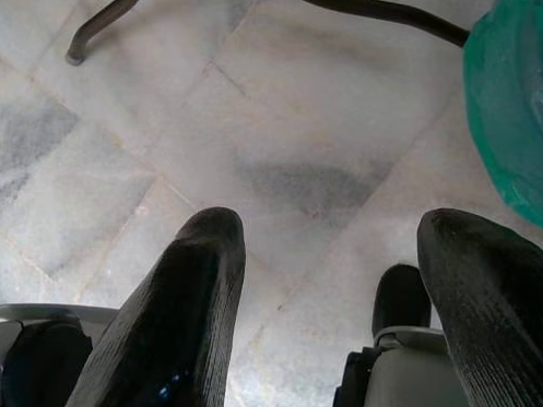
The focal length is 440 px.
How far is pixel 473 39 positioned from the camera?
40.8 centimetres

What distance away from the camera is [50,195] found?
74.1 cm

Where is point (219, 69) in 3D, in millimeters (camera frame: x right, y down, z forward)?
(-81, -208, 679)

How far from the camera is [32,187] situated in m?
0.751

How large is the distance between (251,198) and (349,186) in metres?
0.143

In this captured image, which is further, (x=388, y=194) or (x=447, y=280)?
(x=388, y=194)

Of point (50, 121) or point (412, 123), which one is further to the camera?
point (50, 121)

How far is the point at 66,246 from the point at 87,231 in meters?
0.047

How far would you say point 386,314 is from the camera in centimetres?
56.1

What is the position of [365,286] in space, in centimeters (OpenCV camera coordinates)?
(13.0, 11.5, 61.0)

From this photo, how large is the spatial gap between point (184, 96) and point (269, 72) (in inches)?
5.55

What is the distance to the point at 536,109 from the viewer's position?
1.059 ft

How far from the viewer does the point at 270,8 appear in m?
0.664

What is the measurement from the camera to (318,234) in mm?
629

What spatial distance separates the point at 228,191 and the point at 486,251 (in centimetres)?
59.8

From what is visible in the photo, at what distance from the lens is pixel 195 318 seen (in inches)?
2.41

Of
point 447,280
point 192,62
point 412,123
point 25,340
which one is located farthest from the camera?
point 192,62

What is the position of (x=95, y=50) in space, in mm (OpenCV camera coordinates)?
(-299, -260, 739)

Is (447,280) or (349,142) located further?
(349,142)

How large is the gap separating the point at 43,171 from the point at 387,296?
594 mm

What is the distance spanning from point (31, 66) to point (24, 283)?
382 mm

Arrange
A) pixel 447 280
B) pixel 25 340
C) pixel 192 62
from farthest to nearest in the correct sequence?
pixel 192 62
pixel 25 340
pixel 447 280

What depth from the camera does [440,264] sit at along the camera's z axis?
0.294 ft
